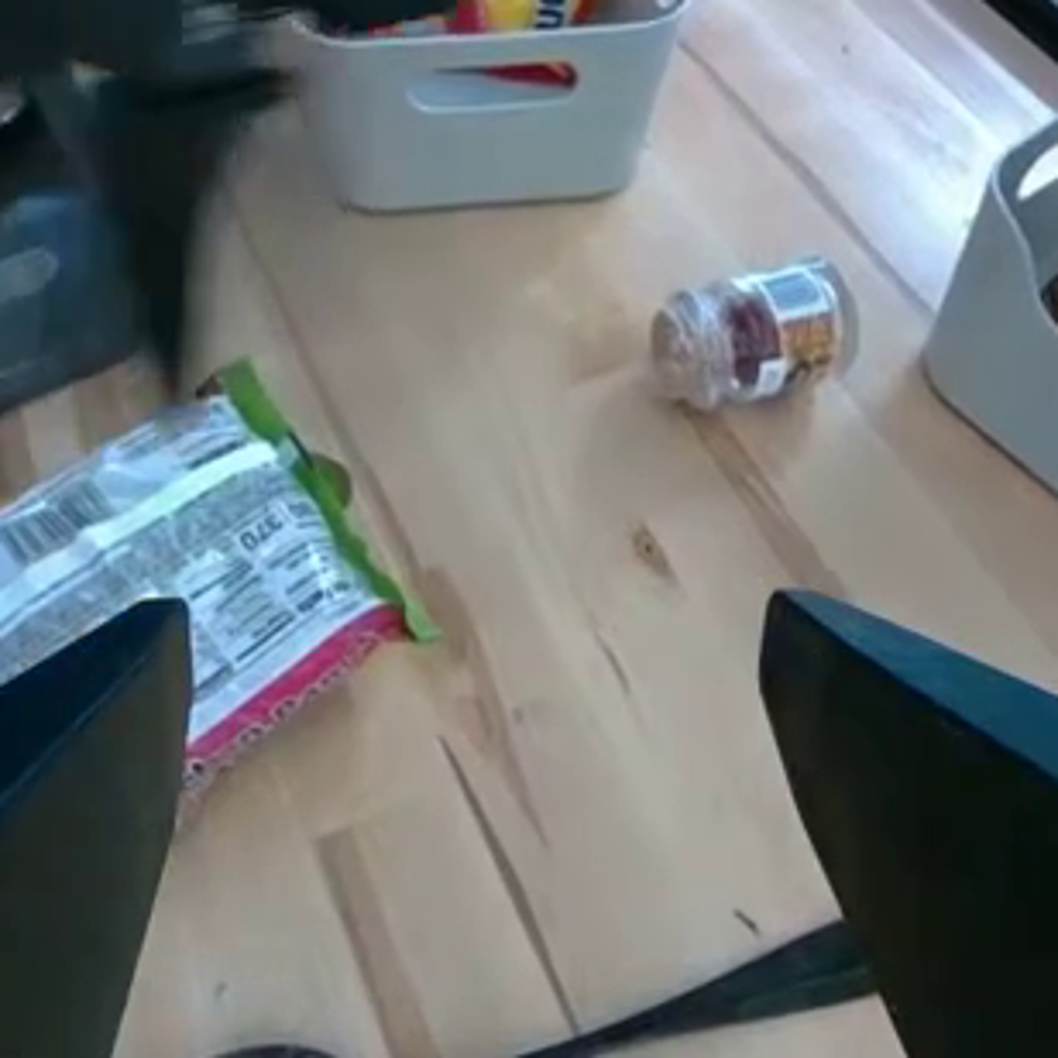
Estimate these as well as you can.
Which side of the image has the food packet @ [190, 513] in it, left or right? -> left
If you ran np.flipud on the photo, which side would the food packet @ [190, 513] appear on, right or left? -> left
